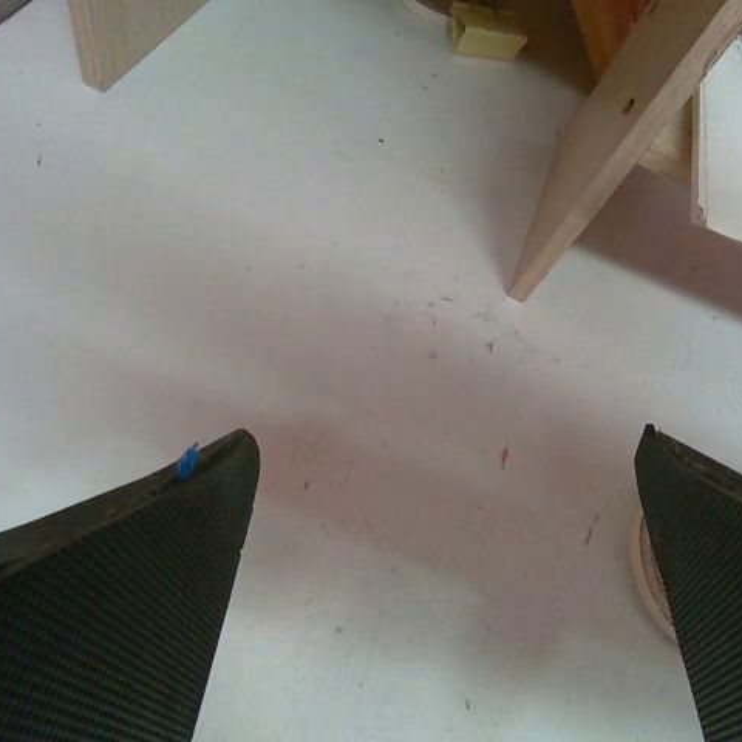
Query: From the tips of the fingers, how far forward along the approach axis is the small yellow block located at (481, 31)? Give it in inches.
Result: About 14.7 in
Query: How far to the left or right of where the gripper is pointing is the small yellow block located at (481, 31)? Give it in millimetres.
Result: 23 mm to the right
